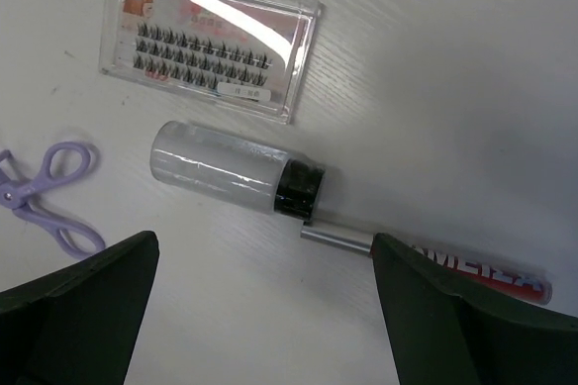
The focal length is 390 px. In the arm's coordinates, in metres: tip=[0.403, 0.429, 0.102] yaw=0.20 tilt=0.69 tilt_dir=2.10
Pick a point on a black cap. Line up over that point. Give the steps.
Black cap: at (299, 189)
Spot straight below the gripper: (293, 206)
Offset right in the picture: about 0.003 m
Offset up in the picture: about 0.009 m
Picture right, in the arm's axes = (cos(yaw), sin(yaw)) = (cos(0.20), sin(0.20)) = (0.980, 0.199)
Picture up, in the arm's axes = (-sin(yaw), cos(yaw)) = (-0.199, 0.980)
Move = offset right * picture right + offset up * picture up = 0.003 * (0.980, 0.199) + 0.009 * (-0.199, 0.980) = (0.001, 0.009) m
New position = tip + move = (0.403, 0.429) + (0.001, 0.009) = (0.404, 0.438) m
Length of the move = sqrt(0.001^2 + 0.009^2) = 0.009 m
Lined up before moving (within 0.02 m)? 0.009 < 0.02, so yes
